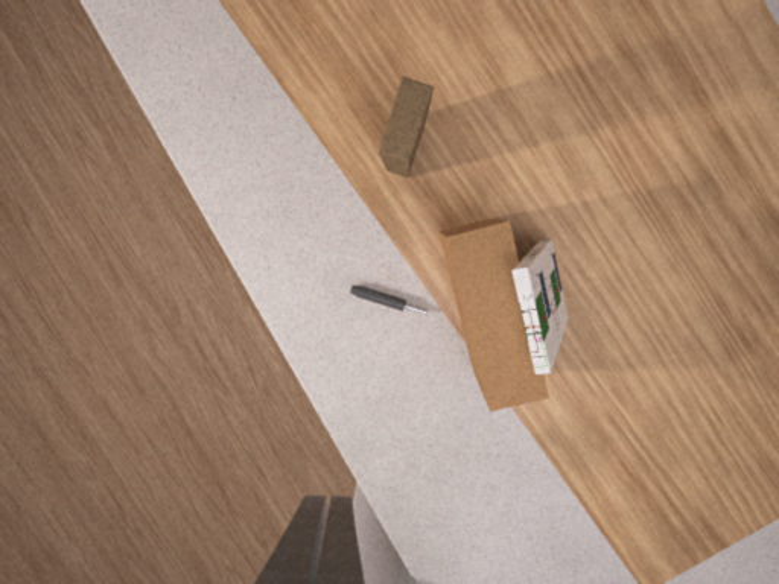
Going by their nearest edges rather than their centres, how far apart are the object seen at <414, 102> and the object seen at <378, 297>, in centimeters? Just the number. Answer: 8
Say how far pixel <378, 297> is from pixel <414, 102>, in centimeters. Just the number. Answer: 15
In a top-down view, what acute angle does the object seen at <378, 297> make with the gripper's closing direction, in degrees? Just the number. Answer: 15
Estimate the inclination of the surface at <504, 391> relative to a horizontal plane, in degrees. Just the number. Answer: 0
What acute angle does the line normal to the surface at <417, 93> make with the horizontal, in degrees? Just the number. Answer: 90
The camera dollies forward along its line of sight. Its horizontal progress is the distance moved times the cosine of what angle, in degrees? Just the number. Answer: 80
